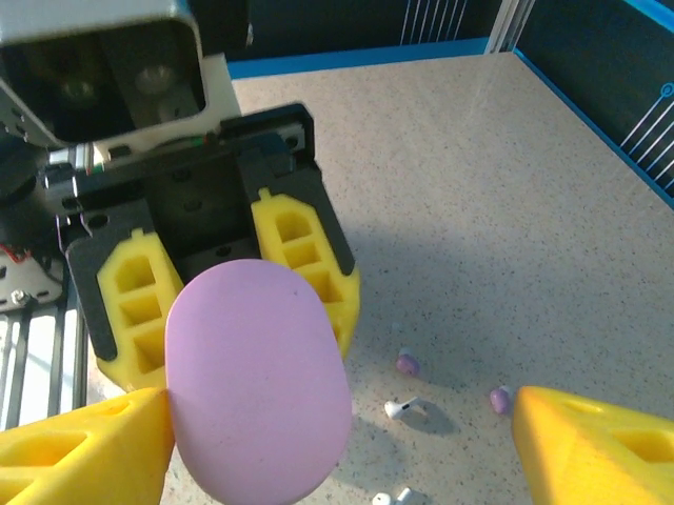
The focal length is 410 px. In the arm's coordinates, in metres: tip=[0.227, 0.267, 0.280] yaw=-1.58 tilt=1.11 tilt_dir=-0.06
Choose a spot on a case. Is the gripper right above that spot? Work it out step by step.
Case: at (258, 380)
Where the gripper would land: (343, 412)
Error right in the image ≈ -0.020 m
Error up in the image ≈ 0.006 m
Image right, in the arm's axes = (cos(yaw), sin(yaw)) = (cos(-1.58), sin(-1.58)) = (-0.009, -1.000)
Image up, in the arm's axes = (-sin(yaw), cos(yaw)) = (1.000, -0.009)
Move = error right * image right + error up * image up = -0.020 * (-0.009, -1.000) + 0.006 * (1.000, -0.009) = (0.006, 0.020) m
New position = tip + move = (0.227, 0.267) + (0.006, 0.020) = (0.233, 0.287) m
Distance to move = sqrt(0.006^2 + 0.020^2) = 0.021 m
Lined up (within 0.02 m)? 0.021 >= 0.02, so no
